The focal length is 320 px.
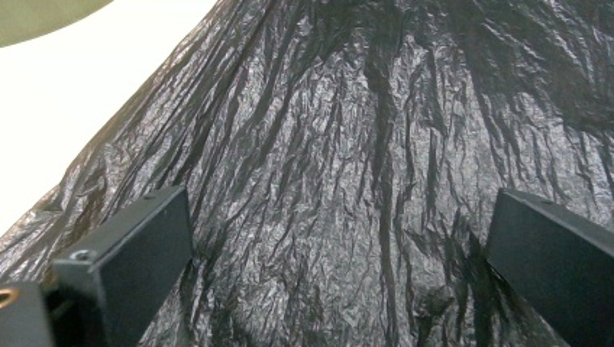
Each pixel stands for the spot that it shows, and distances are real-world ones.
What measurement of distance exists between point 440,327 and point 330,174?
0.168ft

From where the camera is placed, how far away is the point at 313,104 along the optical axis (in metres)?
0.116

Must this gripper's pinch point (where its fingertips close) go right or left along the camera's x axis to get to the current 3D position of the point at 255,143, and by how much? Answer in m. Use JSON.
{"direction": "left", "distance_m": 0.026}

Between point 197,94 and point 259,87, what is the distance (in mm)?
23

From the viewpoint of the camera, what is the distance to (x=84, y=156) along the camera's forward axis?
0.102m

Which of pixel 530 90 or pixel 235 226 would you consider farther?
pixel 530 90

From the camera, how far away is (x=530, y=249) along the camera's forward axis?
71 millimetres

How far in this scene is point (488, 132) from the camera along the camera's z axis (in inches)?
4.08

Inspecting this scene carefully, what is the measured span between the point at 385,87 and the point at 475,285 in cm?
7.4

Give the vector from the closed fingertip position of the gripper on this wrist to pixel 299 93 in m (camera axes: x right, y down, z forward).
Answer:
(-0.012, -0.037, 0.006)

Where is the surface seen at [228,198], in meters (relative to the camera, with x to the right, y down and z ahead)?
(-0.024, 0.008, 0.097)

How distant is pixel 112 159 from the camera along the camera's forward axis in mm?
101

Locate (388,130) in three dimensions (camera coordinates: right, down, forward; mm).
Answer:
(28, -14, 106)

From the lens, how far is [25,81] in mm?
129

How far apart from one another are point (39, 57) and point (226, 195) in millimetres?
114

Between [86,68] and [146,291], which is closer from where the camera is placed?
[146,291]

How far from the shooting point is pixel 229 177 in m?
0.100

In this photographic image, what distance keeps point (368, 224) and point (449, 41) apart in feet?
0.307

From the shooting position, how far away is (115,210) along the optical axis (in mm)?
94

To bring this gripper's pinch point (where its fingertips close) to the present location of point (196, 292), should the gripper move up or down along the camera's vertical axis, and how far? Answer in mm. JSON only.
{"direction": "down", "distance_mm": 26}

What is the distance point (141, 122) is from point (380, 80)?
0.290 feet

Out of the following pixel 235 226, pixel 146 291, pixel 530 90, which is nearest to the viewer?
pixel 146 291

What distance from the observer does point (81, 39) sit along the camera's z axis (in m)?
0.141

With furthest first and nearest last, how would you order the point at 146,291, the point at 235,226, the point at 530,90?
the point at 530,90
the point at 235,226
the point at 146,291

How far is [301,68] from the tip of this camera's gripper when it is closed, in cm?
5.2

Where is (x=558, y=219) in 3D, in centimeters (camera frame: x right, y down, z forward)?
(5.2, 1.0, 6.5)
